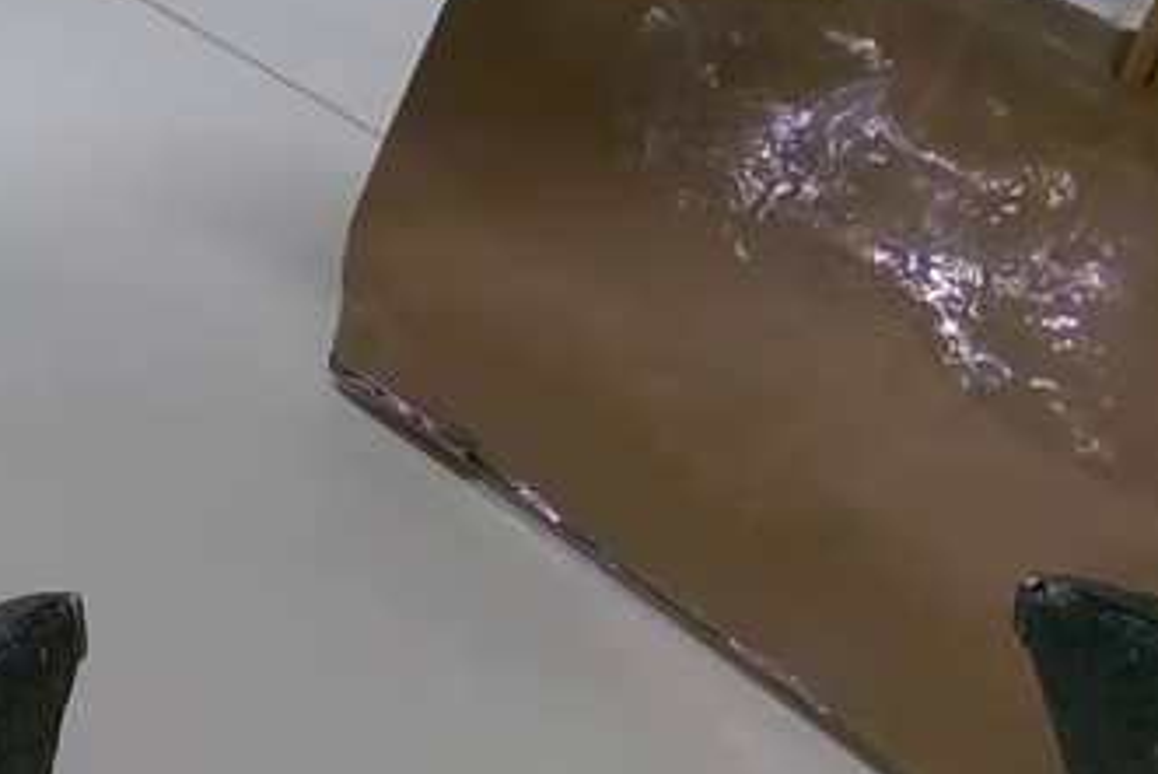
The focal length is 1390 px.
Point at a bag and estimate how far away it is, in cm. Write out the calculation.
Location: (883, 337)
Endpoints: (655, 596), (1073, 8)
Span in the image = √((1073 − 655)² + (596 − 8)²) = 721 px
Physical span ≈ 12.6 cm
Distance = focal length × physical span ÷ span in the image = 1390 × 12.6 ÷ 721 = 24.3 cm
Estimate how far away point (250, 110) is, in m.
0.429
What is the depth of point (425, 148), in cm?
28.8
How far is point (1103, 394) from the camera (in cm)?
22.2
